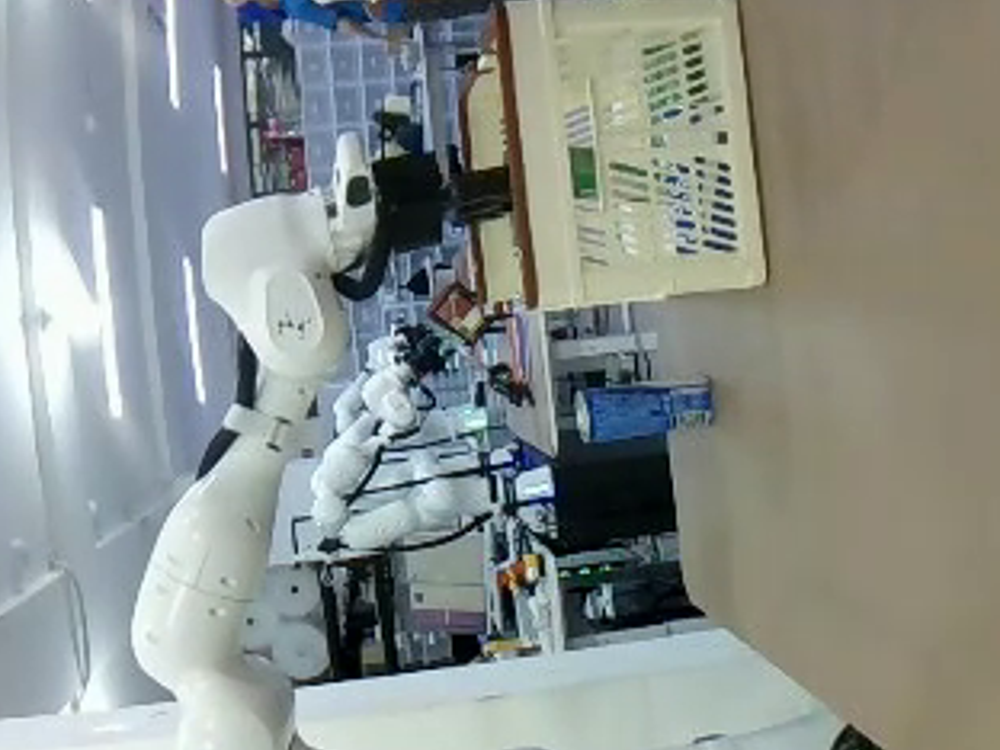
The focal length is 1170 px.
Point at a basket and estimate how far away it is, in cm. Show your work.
Location: (633, 100)
Edge pixels: (616, 1), (653, 297)
Size in the image = √((653 - 616)² + (297 - 1)²) = 298 px
Real size ≈ 23.1 cm
Distance = focal length × real size / size in the image = 1170 × 23.1 / 298 = 90.7 cm
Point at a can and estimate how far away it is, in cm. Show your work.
Location: (639, 411)
Edge pixels: (577, 416), (711, 406)
Size in the image = √((711 - 577)² + (416 - 406)²) = 134 px
Real size ≈ 12.4 cm
Distance = focal length × real size / size in the image = 1170 × 12.4 / 134 = 108.3 cm
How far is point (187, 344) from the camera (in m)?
5.640
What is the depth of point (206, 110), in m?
6.081
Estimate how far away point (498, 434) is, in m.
3.221
